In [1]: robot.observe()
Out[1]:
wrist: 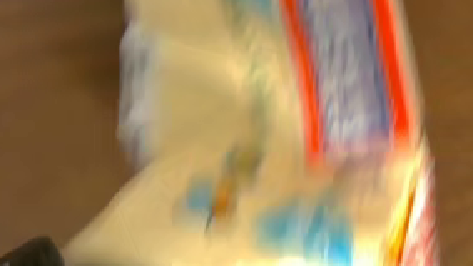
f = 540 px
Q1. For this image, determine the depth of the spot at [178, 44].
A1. Around 22.7 centimetres.

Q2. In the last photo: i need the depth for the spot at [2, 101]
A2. The camera is 23.7 centimetres from the spot at [2, 101].

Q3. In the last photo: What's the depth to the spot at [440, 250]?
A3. Close to 24.8 centimetres.

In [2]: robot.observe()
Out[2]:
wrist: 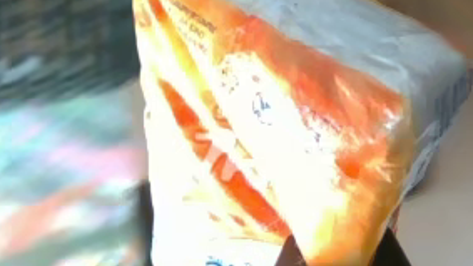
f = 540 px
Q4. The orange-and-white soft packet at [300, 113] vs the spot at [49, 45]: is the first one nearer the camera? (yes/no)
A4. Yes.

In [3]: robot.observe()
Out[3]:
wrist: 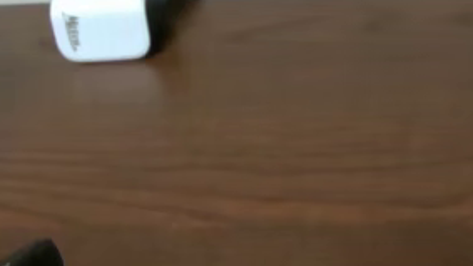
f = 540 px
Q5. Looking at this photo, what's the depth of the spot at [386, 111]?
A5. Around 40.2 centimetres.

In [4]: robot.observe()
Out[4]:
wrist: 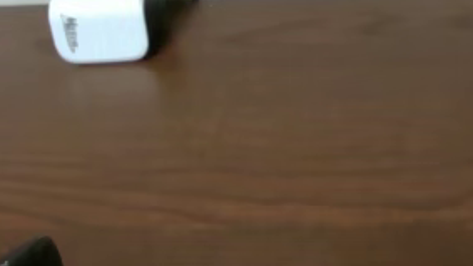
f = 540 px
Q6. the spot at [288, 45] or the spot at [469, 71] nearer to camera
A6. The spot at [469, 71] is nearer the lens.

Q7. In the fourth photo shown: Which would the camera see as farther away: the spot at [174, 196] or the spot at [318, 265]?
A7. The spot at [174, 196], by depth.

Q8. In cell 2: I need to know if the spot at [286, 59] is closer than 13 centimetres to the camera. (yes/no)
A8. Yes.

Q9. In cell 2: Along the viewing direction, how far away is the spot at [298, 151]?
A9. It's 8.1 centimetres away.

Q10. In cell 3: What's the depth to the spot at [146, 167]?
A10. Depth: 39.7 centimetres.

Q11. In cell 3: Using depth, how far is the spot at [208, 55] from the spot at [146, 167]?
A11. It's about 15.5 centimetres.

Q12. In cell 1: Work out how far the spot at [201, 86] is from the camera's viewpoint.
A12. Around 22.8 centimetres.

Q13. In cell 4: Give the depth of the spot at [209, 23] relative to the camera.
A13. Roughly 57.1 centimetres from the viewpoint.

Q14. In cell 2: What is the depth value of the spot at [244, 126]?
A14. Maybe 8.8 centimetres.

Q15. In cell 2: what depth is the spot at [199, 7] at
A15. The depth is 9.3 centimetres.

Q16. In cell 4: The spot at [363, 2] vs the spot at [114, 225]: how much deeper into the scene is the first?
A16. The spot at [363, 2] sits 20.5 centimetres further back.

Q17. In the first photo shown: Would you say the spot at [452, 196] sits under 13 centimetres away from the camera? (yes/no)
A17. No.

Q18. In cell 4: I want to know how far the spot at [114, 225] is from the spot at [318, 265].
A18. It's about 13.2 centimetres.

